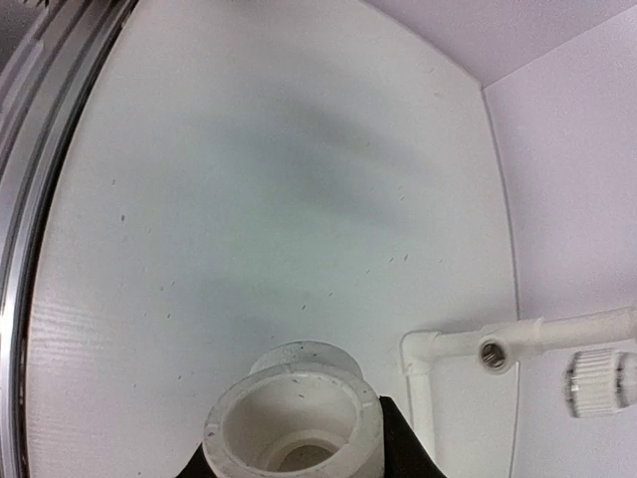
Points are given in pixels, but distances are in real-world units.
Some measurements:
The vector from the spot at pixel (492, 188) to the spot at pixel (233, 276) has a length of 49.9 centimeters.
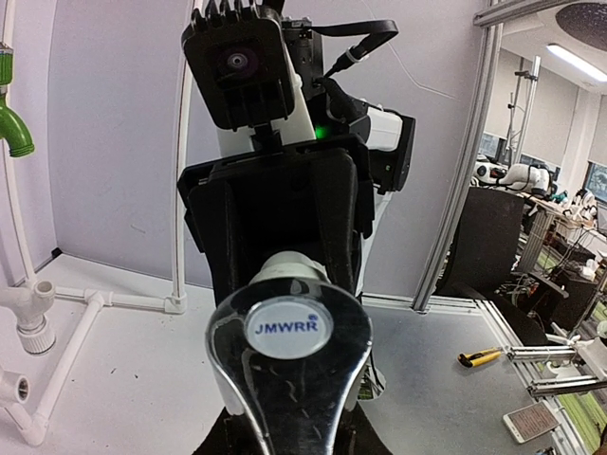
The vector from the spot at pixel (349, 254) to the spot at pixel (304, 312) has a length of 5.3 centimeters.
